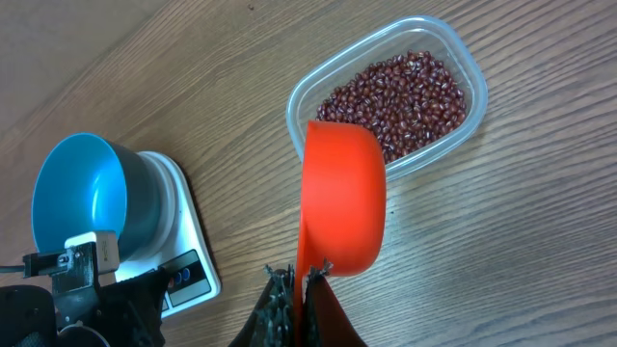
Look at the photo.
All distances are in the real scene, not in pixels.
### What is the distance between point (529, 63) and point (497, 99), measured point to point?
4.2 cm

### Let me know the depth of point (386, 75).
28.8 cm

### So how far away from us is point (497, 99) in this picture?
29.2 cm

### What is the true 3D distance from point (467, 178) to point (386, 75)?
12.4 cm

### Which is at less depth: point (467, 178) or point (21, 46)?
point (467, 178)

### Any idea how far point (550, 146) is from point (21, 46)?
69.7 cm

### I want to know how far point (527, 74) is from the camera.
28.4 cm

